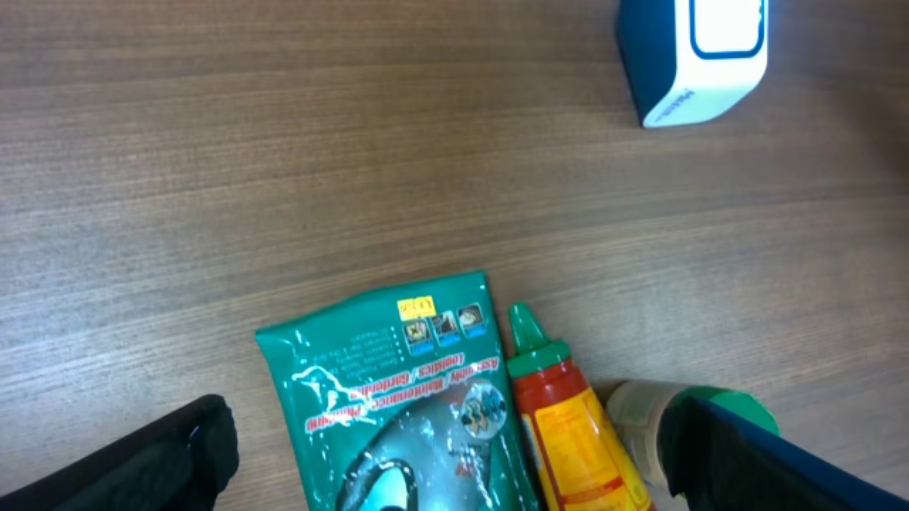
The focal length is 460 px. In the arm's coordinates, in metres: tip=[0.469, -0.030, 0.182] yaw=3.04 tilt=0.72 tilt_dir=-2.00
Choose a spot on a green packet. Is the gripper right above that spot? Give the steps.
Green packet: pixel (387, 364)
Spot straight below the gripper: (370, 380)
Offset right in the image ≈ 0.008 m
Offset up in the image ≈ 0.009 m
Image right, in the arm's axes = (cos(yaw), sin(yaw)) = (cos(3.04), sin(3.04)) = (-0.995, 0.101)
Image up, in the arm's axes = (-sin(yaw), cos(yaw)) = (-0.101, -0.995)
Move = offset right × image right + offset up × image up = 0.008 × (-0.995, 0.101) + 0.009 × (-0.101, -0.995) = (-0.009, -0.008) m
New position = tip + move = (0.469, -0.030) + (-0.009, -0.008) = (0.460, -0.038) m
Distance to move = √((-0.009)² + (-0.008)²) = 0.012 m
Lined up (within 0.02 m)? 0.012 < 0.02, so yes
